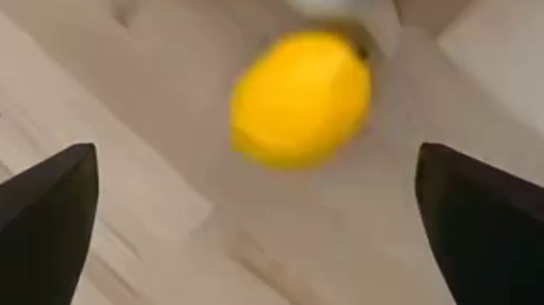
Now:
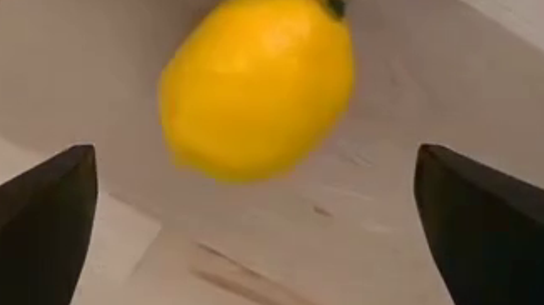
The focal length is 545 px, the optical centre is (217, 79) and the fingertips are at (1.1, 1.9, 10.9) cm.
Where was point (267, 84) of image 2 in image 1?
[302, 99]
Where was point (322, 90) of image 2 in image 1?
[342, 111]
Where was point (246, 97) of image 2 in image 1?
[286, 102]
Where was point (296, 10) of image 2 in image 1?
[331, 49]
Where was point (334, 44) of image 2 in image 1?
[355, 77]
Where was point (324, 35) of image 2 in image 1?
[349, 70]
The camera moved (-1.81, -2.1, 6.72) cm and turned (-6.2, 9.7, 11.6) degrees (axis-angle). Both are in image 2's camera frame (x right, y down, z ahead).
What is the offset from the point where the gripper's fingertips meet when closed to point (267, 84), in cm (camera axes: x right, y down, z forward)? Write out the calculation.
Same point in image 1: (302, 99)
Lens distortion: small
Without the rotation = (302, 99) rotated by (6.2, -9.7, -11.6) degrees = (206, 32)
Shift in x = 206 − 267 = -61 px
Pixels from centre = 206 − 217 = -11 px
Depth = (focal length × move right − pixels from centre × move ahead) / shift = (545 × (-1.81) − (-11) × 6.72) / (-61) = (-986.45 − (-73.92)) / (-61) = -912.53 / (-61) = 15.0 cm
Right of the camera = (x − centre x) × depth / focal length = (267 − 217) × 15.0 / 545 = 1.4 cm
Down from the camera = (y − centre y) × depth / focal length = (84 − 79) × 15.0 / 545 = 0.1 cm
Offset = (right, down, depth) − fingertips = (1.4, 0.1, 15.0) − (1.1, 1.9, 10.9) = (0.3, -1.8, 4.1) cm
Is that point where the fingertips would close? no
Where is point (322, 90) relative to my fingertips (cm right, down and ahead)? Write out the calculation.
Same point in image 1: (342, 111)
Lens distortion: small
Without the rotation = (342, 111) rotated by (6.2, -9.7, -11.6) degrees = (246, 36)
Shift in x = 246 − 322 = -76 px
Pixels from centre = 246 − 217 = 29 px
Depth = (focal length × move right − pixels from centre × move ahead) / shift = (545 × (-1.81) − 29 × 6.72) / (-76) = (-986.45 − 194.88) / (-76) = -1181.33 / (-76) = 15.5 cm
Right of the camera = (x − centre x) × depth / focal length = (322 − 217) × 15.5 / 545 = 3.0 cm
Down from the camera = (y − centre y) × depth / focal length = (90 − 79) × 15.5 / 545 = 0.3 cm
Offset = (right, down, depth) − fingertips = (3.0, 0.3, 15.5) − (1.1, 1.9, 10.9) = (1.9, -1.6, 4.6) cm
Is that point where the fingertips would close? no
